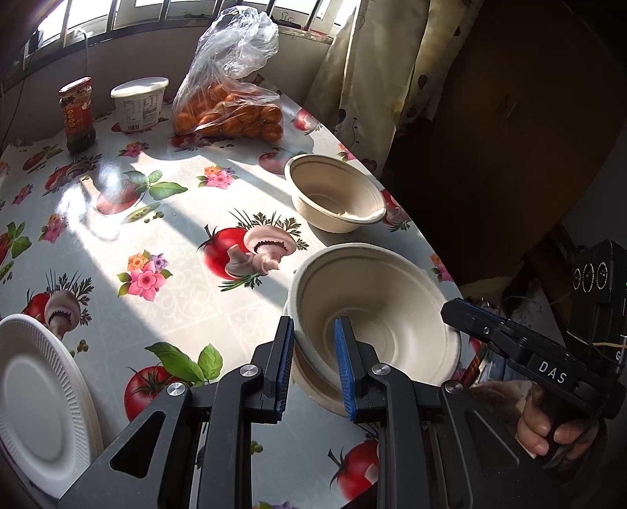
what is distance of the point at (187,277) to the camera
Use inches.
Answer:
Approximately 8.2 in.
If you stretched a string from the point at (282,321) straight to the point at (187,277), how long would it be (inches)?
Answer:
Approximately 5.5 in.
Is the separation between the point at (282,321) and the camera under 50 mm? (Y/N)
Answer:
N.
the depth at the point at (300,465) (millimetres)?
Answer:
Approximately 144 mm.
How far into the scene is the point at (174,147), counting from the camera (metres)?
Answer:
Approximately 0.311 m.
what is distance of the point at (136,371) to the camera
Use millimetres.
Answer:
Approximately 144 mm.
